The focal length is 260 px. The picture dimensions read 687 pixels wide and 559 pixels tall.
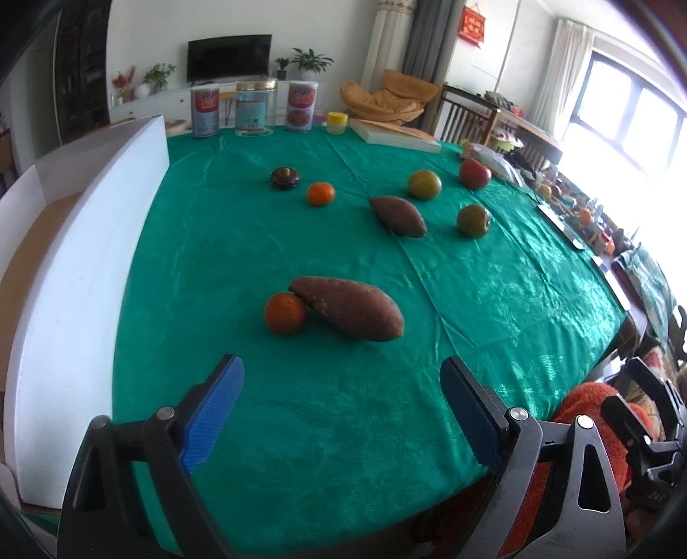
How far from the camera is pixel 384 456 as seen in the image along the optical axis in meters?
0.150

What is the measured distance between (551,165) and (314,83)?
10.566 ft

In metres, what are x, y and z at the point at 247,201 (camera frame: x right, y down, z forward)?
(-0.119, -0.107, 0.314)

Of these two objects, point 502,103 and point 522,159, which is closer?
point 522,159

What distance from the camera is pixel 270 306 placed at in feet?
0.622

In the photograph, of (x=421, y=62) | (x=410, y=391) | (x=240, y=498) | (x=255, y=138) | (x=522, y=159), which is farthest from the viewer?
(x=421, y=62)

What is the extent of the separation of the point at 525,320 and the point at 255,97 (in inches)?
23.42

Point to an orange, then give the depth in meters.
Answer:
(285, 312), 0.188 meters

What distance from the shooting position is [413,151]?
569 millimetres

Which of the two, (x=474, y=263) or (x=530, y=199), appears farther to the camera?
(x=530, y=199)

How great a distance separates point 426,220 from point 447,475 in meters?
0.308

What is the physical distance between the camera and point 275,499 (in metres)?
0.120

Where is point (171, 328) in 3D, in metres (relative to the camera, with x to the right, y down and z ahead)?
(-0.138, 0.036, 0.183)

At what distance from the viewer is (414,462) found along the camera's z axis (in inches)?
5.82

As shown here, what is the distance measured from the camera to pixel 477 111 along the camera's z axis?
1.718 metres

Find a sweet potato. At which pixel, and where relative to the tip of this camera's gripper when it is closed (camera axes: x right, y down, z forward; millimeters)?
(349, 308), offset (7, -18, 61)

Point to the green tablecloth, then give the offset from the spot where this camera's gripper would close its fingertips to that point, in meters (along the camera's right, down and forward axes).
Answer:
(275, 413), offset (-0.043, 0.051, 0.029)

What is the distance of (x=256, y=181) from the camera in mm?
349

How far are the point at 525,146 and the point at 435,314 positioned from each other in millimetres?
3585

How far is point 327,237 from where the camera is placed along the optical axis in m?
0.288
